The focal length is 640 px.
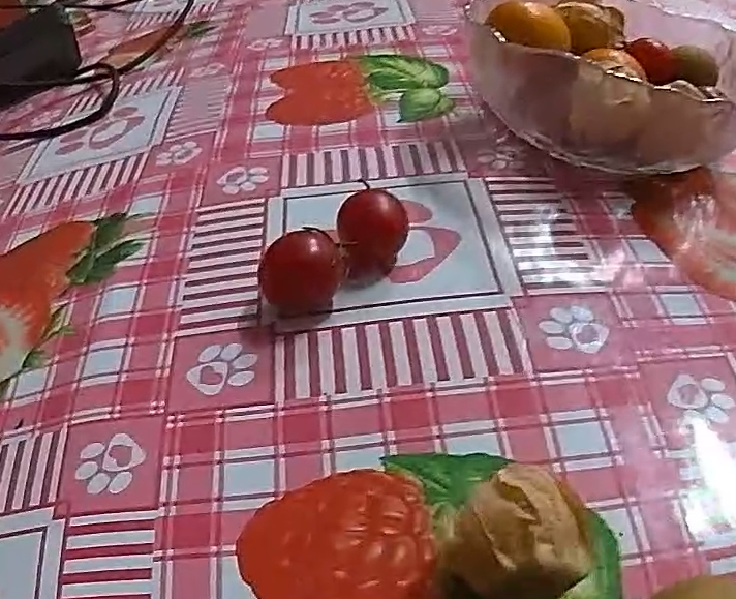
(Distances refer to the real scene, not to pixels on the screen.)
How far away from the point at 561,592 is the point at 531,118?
0.170 m

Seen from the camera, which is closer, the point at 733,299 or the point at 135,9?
the point at 733,299

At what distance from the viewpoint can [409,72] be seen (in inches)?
11.72

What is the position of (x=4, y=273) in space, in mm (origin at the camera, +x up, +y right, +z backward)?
(19, -139, -218)

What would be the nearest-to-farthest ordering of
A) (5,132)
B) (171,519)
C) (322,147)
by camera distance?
1. (171,519)
2. (322,147)
3. (5,132)

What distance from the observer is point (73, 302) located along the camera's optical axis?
0.199 metres

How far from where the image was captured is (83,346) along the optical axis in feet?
0.598

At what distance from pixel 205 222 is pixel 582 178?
136 millimetres

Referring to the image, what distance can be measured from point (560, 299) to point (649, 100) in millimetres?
81

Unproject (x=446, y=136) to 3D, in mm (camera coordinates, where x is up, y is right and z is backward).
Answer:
(67, 30, -250)

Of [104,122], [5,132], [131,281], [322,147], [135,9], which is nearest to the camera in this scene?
[131,281]

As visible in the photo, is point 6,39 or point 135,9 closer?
point 6,39

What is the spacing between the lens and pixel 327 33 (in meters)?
0.352

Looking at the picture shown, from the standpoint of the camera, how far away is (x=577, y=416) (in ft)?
0.492

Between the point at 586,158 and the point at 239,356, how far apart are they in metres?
0.141

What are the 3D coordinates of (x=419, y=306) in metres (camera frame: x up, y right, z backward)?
(-0.002, 0.014, -0.180)

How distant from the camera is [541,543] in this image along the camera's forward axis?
0.102 meters

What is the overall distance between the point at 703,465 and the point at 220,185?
0.189 m

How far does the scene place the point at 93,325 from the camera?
18.8 centimetres

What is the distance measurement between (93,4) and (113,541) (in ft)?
1.664

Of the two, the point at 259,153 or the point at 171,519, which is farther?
the point at 259,153

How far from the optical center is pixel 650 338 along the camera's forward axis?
16.7 centimetres

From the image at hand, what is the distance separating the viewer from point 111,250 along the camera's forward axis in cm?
21.6
